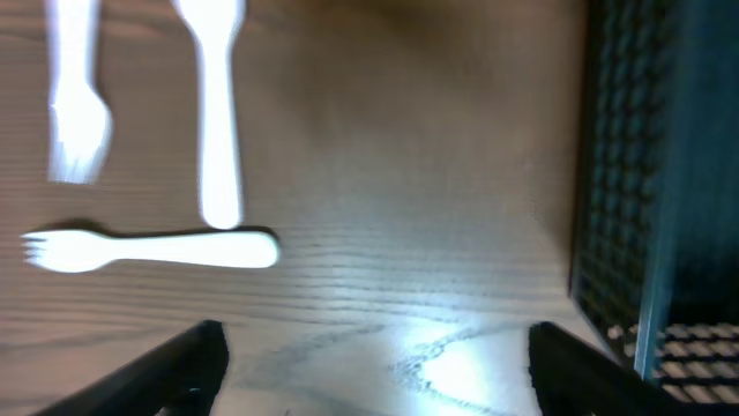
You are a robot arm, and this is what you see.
1. Would the white handle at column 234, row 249 appear on the left or right if this photo were shown mirrored?
A. left
B. right
B
2. If the white handle were nudged away from the picture's centre line, which way would it travel, left or right?
A. left
B. right
A
